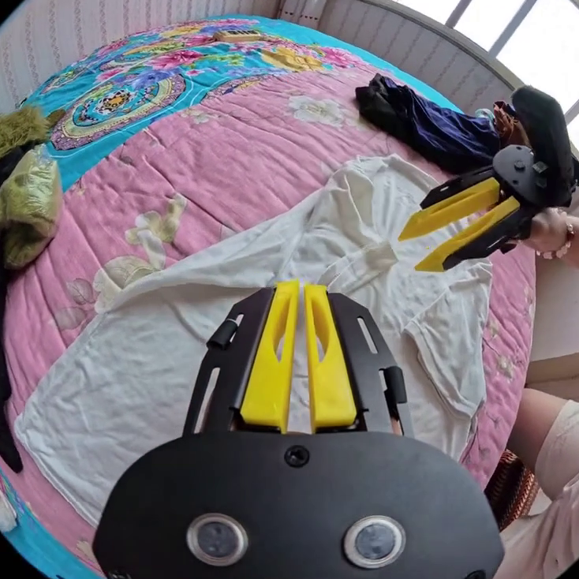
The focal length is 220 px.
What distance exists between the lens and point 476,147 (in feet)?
1.346

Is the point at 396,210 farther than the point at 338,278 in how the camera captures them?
Yes

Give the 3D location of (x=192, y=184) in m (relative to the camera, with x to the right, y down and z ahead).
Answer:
(-0.154, -0.160, 0.304)

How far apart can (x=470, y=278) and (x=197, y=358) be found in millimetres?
472

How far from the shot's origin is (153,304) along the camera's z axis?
0.244m

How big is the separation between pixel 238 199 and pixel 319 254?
147 mm

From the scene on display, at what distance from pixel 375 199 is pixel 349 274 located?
17.2cm

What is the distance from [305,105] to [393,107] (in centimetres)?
23.5

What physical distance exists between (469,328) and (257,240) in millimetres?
395

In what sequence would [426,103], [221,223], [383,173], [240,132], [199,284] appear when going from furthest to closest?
[426,103], [383,173], [240,132], [221,223], [199,284]

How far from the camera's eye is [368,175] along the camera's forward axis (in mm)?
386

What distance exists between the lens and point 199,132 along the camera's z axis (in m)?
0.343

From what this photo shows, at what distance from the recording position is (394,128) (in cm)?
43.1

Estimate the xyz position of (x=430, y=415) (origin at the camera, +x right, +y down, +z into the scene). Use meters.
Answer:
(0.208, 0.194, 0.262)

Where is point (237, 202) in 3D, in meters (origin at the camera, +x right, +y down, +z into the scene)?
(-0.079, -0.128, 0.309)

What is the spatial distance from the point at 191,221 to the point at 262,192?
115 millimetres

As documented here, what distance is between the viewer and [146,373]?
0.218 meters

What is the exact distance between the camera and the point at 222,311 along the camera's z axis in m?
0.262

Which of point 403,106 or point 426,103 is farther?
point 426,103

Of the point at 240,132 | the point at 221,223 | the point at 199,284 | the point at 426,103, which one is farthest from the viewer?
the point at 426,103

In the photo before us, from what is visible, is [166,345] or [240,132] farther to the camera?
[240,132]

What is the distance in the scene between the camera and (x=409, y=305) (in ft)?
1.057

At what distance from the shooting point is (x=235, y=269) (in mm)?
284
